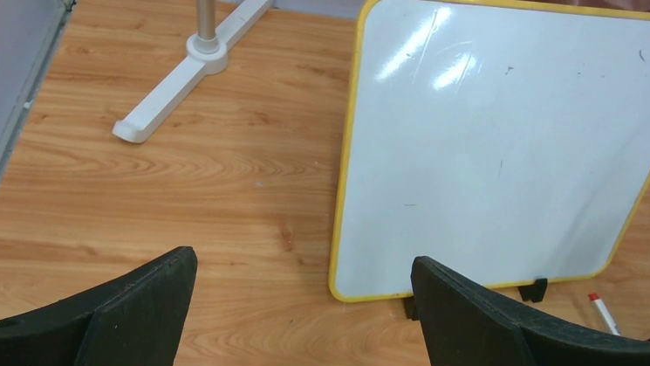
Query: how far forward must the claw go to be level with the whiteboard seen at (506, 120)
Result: 19.6 cm
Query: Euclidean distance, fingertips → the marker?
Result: 44.5 cm
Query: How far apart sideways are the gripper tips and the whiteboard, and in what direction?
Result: right: 17.5 cm
